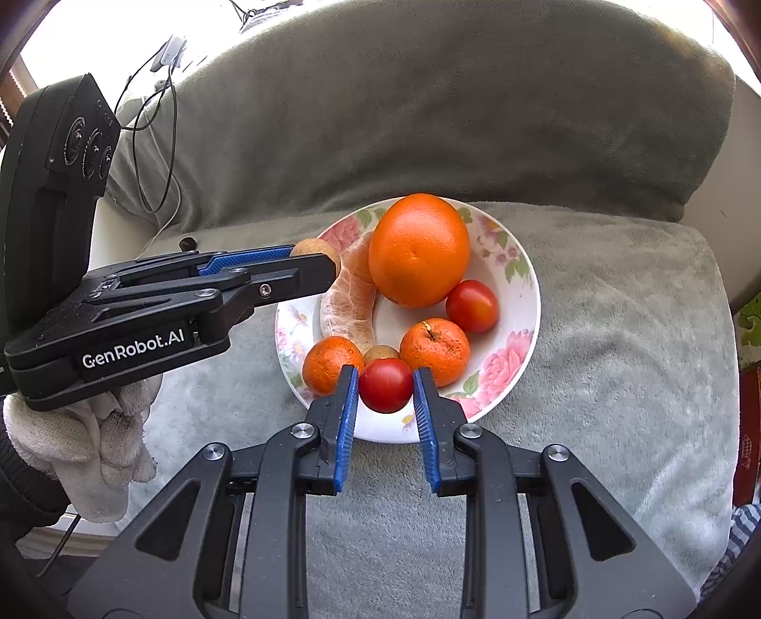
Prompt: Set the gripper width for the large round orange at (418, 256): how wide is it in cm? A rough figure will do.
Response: ~6 cm

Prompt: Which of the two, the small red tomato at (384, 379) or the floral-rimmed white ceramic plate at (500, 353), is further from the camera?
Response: the floral-rimmed white ceramic plate

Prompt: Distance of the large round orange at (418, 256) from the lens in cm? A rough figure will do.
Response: ~16 cm

